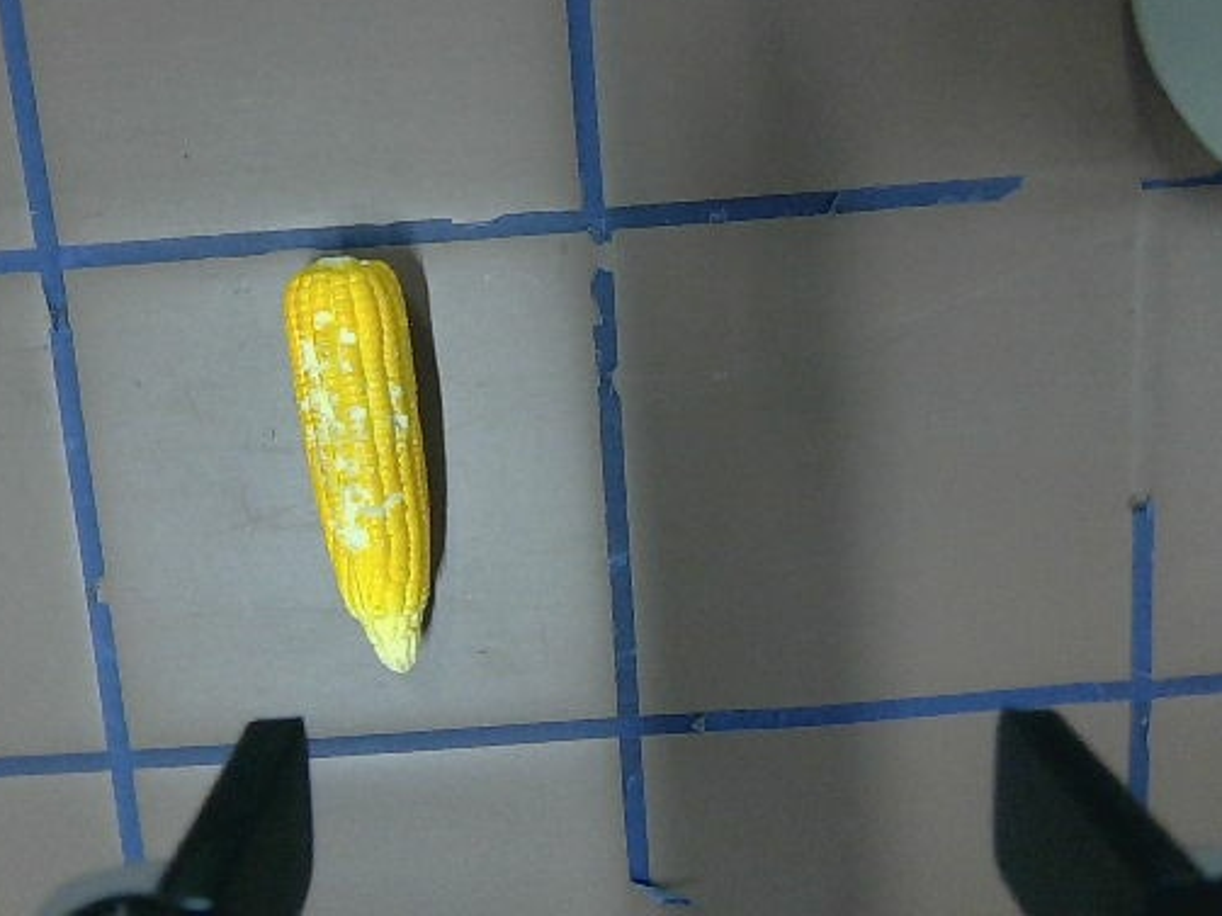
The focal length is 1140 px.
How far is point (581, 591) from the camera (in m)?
0.512
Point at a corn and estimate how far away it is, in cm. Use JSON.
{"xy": [346, 319], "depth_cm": 44.4}
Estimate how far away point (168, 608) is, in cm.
51.2
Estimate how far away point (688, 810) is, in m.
0.533
